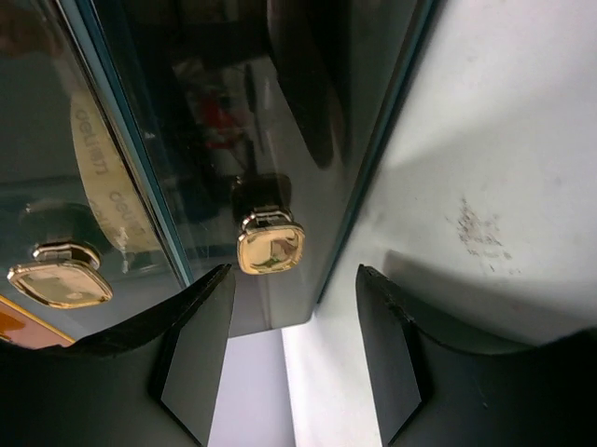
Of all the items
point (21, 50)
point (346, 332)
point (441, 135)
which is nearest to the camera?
point (21, 50)

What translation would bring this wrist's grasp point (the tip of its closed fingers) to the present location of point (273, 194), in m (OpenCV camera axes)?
(-0.008, -0.031, -0.007)

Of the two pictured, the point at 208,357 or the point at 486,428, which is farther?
the point at 208,357

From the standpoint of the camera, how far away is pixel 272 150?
0.122 m

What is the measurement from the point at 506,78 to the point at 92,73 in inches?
3.73

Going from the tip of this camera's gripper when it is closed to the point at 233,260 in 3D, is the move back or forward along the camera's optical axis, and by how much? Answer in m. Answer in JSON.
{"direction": "forward", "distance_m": 0.028}

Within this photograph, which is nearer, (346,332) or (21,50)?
(21,50)

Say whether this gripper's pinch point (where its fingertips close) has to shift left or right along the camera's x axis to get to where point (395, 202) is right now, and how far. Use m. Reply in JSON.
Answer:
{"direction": "right", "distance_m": 0.037}

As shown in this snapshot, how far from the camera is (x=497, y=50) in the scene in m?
0.080

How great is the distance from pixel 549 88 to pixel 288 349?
1.570 ft

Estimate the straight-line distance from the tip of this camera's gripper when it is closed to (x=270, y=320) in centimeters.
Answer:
13.3

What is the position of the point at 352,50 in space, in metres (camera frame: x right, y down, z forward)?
(0.015, -0.046, 0.098)

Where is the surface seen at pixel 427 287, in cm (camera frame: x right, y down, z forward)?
(4.4, 2.2, 12.1)

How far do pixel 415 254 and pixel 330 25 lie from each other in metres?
0.077

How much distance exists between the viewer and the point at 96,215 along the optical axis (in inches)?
5.14

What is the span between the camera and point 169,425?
0.077 m

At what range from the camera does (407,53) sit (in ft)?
0.339

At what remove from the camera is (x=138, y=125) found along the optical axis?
10.2 cm

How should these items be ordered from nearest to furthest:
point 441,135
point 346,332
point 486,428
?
point 486,428, point 441,135, point 346,332

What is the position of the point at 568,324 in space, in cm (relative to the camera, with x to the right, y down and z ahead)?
(5.3, 2.0, 7.0)

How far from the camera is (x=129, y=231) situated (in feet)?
0.463

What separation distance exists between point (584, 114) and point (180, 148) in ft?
0.324

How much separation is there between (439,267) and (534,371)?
7.3 centimetres

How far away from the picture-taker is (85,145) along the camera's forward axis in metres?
0.105

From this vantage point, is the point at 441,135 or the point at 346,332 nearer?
the point at 441,135

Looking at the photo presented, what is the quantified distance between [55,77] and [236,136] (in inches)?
1.90

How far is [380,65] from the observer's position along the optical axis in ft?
0.342
